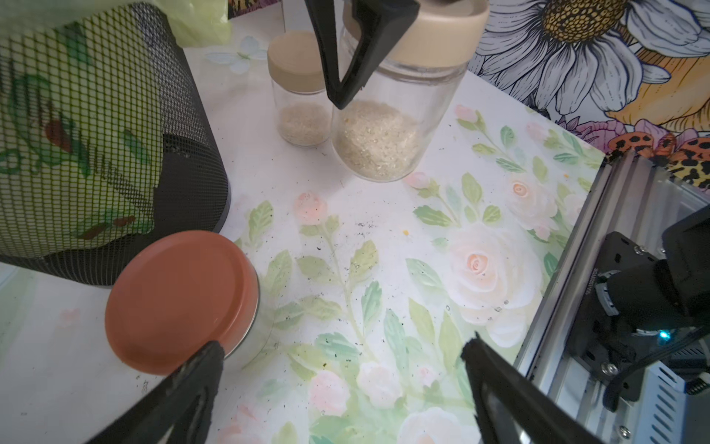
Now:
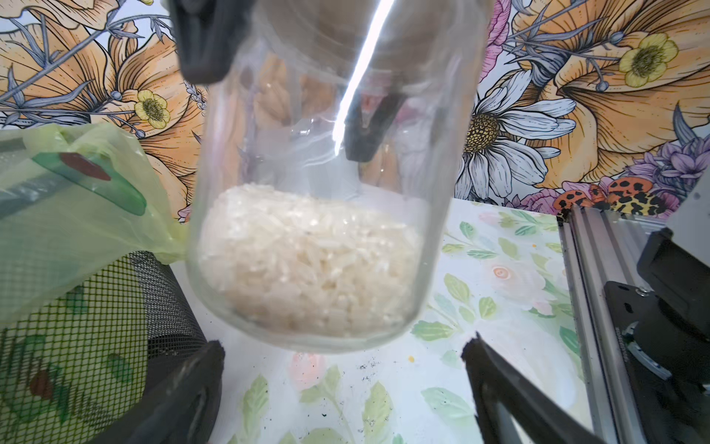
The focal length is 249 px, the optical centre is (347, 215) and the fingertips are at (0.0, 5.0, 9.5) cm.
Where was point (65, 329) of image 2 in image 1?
[71, 75]
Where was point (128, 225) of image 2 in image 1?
out of view
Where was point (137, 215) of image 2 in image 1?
out of view
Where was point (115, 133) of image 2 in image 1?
out of view
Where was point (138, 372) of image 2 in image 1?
[157, 157]
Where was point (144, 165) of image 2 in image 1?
out of view
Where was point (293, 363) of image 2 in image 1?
[298, 201]
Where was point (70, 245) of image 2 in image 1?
out of view
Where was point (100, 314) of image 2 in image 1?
[111, 78]
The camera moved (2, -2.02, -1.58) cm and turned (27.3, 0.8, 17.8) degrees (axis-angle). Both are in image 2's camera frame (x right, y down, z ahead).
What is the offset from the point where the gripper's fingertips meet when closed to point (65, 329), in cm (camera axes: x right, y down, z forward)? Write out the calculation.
Match in image 1: (71, 75)
Lens distortion: small, but non-square pixels can throw off triangulation
Estimated depth ≈ 14.8 cm
Right of the camera ≈ -16.8 cm
Down from the camera ≈ 6.4 cm
Offset = (right, down, depth) - fingertips = (-16.8, 6.4, 14.8) - (0.0, 5.0, 9.5) = (-16.8, 1.4, 5.3) cm
Between the fingers? no
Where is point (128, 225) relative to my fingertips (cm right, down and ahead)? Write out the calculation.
Match in image 1: out of view, so can't triangulate
Estimated depth ≈ 15.5 cm
Right of the camera = (x - centre x) · depth / focal length = (128 - 347) · 15.5 / 249 = -13.6 cm
Down from the camera = (y - centre y) · depth / focal length = (225 - 215) · 15.5 / 249 = 0.6 cm
Offset = (right, down, depth) - fingertips = (-13.6, 0.6, 15.5) - (0.0, 5.0, 9.5) = (-13.6, -4.4, 6.0) cm
Between the fingers? no
